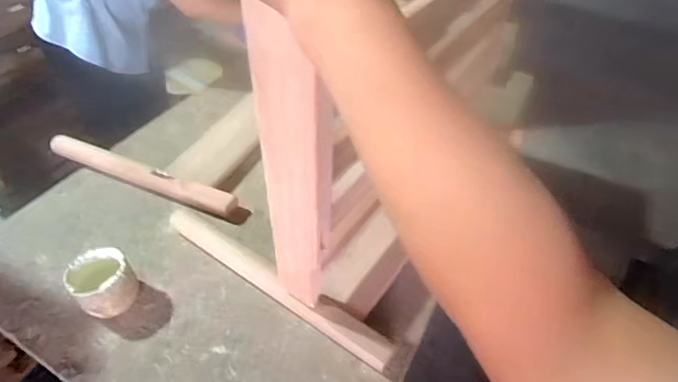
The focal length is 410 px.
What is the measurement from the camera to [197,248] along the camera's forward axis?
76.2 cm

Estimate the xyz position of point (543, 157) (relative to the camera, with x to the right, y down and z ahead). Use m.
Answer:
(0.976, -0.161, 1.973)

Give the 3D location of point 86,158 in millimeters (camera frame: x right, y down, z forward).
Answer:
(-553, -71, 907)

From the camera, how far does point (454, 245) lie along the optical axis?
0.22 meters

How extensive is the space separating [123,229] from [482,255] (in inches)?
30.21

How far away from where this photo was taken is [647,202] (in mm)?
1853

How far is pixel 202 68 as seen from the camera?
181.9 centimetres

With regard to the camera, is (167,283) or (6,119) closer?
(167,283)

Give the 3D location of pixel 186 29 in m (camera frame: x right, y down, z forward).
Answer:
(-0.478, -0.507, 1.300)

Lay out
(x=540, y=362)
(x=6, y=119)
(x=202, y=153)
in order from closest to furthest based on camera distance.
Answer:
(x=540, y=362)
(x=202, y=153)
(x=6, y=119)

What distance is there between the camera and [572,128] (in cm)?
200.7

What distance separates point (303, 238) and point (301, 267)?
0.06 metres

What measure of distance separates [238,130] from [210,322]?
41.8 centimetres

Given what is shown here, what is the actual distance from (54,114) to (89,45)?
0.61 meters

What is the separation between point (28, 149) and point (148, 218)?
3.377 ft

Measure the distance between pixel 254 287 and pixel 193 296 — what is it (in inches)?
4.19

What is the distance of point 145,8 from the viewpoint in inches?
45.93

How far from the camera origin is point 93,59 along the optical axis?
1107 mm

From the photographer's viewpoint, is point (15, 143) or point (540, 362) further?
point (15, 143)

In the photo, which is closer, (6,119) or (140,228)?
(140,228)

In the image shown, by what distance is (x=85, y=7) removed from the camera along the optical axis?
104.4 centimetres

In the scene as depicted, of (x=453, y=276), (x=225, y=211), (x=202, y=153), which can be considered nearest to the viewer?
(x=453, y=276)

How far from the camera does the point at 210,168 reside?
0.85 meters
